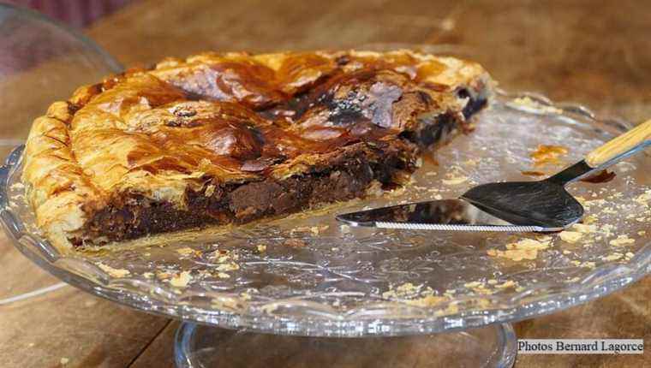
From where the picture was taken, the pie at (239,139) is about 25.2 inches away.
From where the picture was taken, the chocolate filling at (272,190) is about 25.3 inches away.
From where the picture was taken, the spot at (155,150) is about 24.7 inches away.
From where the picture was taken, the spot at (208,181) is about 24.5 inches away.
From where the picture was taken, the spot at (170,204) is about 24.4 inches away.
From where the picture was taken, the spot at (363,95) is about 27.2 inches away.
